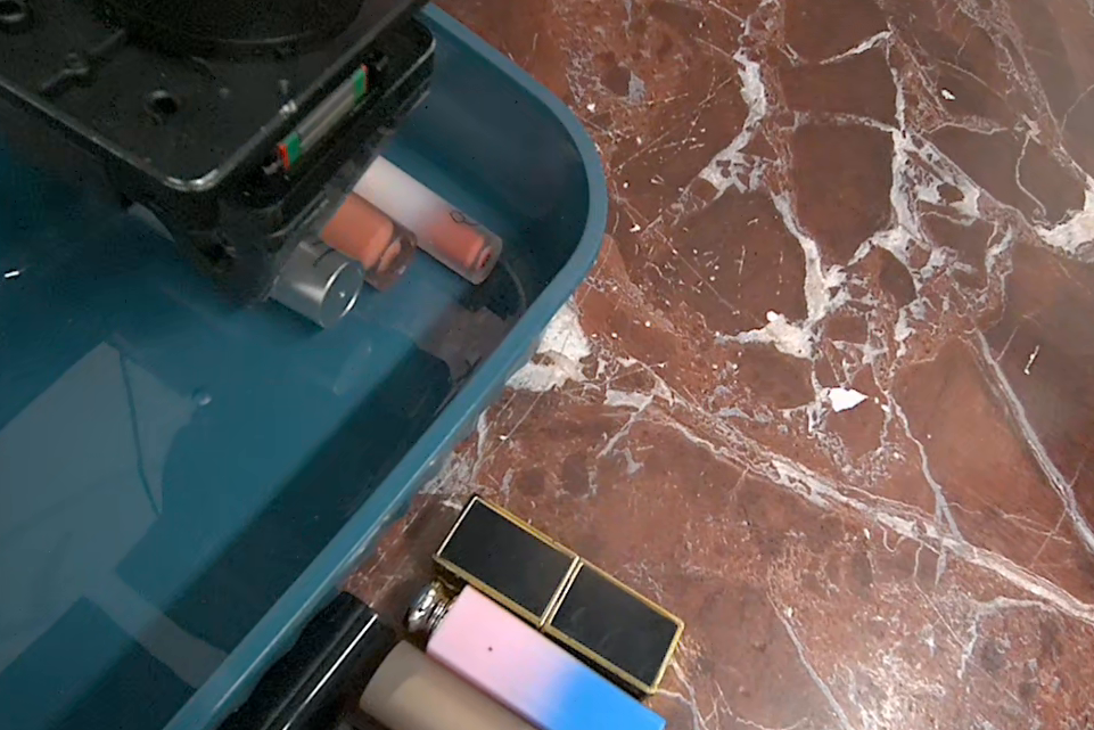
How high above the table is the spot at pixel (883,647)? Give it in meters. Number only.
0.000
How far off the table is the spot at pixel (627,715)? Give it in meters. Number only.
0.019
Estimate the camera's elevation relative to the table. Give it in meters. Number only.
0.249
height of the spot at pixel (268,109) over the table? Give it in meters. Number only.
0.124
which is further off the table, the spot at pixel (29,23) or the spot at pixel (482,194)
spot at pixel (29,23)
